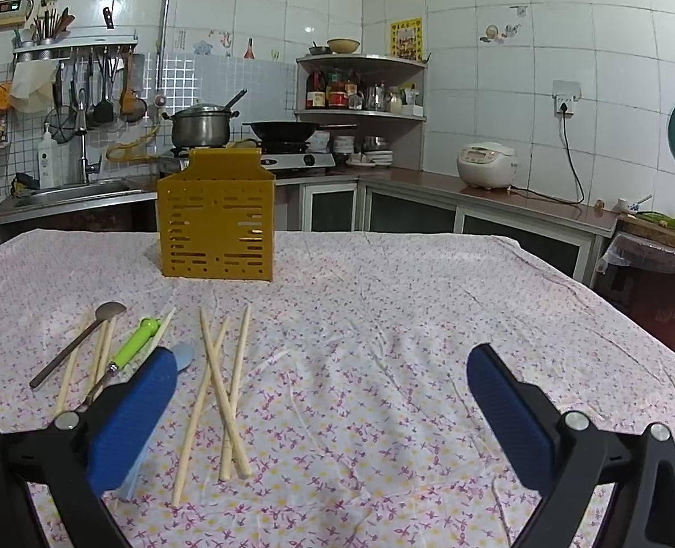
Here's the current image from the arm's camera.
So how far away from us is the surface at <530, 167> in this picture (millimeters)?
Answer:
1480 mm
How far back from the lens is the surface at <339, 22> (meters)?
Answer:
1.849 m
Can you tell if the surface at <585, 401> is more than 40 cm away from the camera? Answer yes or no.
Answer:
no
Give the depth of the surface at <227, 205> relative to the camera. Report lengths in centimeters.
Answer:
41.2 cm
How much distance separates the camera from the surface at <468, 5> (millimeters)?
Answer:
1407 mm
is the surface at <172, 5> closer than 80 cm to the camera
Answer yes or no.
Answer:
no
